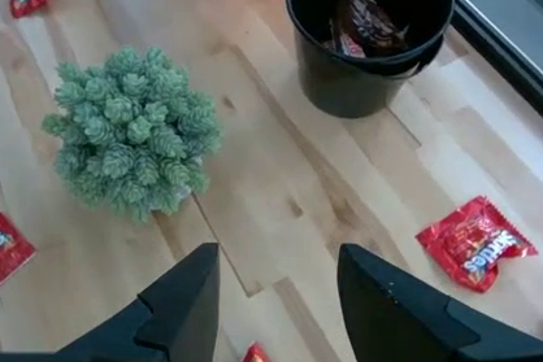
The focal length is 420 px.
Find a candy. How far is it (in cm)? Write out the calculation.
Pixel: (476, 238)
Endpoints: (452, 211), (497, 272)
Size in pixels = sqrt((497 - 452)^2 + (272 - 211)^2) = 76 px
Actual size ≈ 6.6 cm
Depth = focal length * actual size / size in pixels = 420 * 6.6 / 76 = 36.5 cm
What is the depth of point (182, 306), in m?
0.072
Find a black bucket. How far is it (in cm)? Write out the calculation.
Pixel: (348, 83)
Endpoints: (296, 41), (442, 41)
Size in pixels = 442 - 296 = 146 px
Actual size ≈ 12.0 cm
Depth = focal length * actual size / size in pixels = 420 * 12.0 / 146 = 34.5 cm
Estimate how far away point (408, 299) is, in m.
0.073
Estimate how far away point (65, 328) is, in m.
0.389
